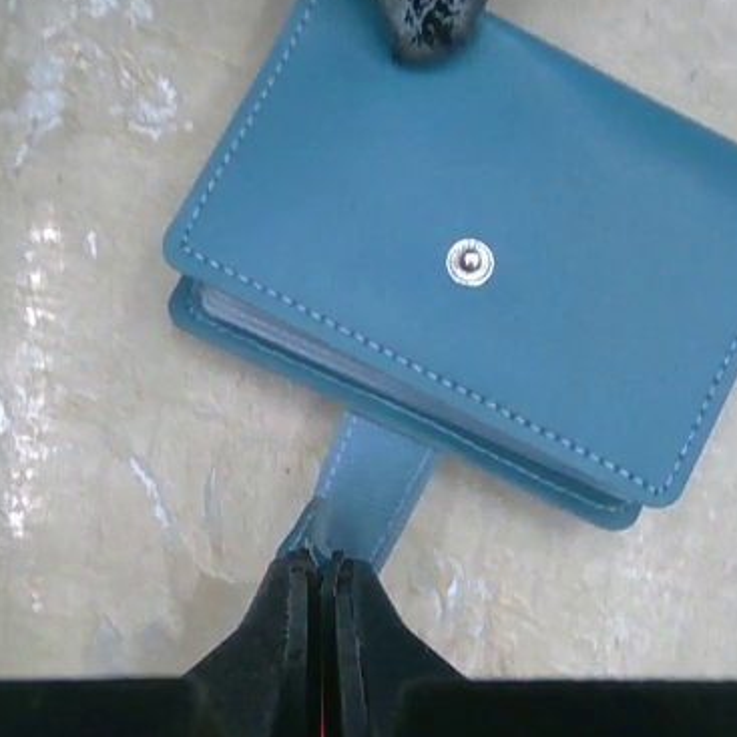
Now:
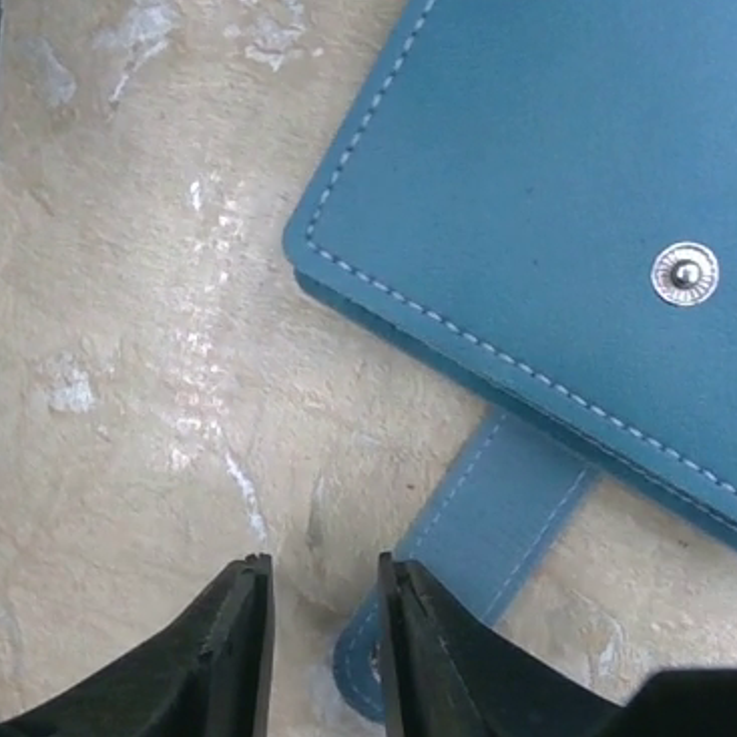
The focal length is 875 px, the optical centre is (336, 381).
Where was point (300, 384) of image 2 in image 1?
[190, 394]
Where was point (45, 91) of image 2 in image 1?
out of view
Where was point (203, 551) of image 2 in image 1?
[114, 544]
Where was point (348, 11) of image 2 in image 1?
[212, 92]
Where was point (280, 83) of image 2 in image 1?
[159, 150]
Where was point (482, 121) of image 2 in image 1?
[327, 175]
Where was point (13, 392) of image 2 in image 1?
out of view
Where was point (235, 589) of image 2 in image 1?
on the gripper
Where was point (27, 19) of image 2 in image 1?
out of view
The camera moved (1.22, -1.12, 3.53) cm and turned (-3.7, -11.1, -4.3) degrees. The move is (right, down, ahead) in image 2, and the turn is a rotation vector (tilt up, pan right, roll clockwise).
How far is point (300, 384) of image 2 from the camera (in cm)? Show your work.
Same point in image 1: (190, 394)
Lens distortion: small
Without the rotation = (190, 394) rotated by (3.7, 11.1, 4.3) degrees = (362, 333)
Parallax in x = 362 − 300 = 62 px
Pixels from centre = 362 − 336 = 26 px
Depth = (focal length × move right − pixels from centre × move ahead) ÷ parallax = (875 × 1.22 − 26 × 3.53) ÷ 62 = (1067.5 − 91.78) ÷ 62 = 975.72 ÷ 62 = 15.7 cm
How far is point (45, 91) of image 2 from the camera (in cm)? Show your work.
Same point in image 1: out of view, so can't triangulate
Estimated depth ≈ 15.9 cm
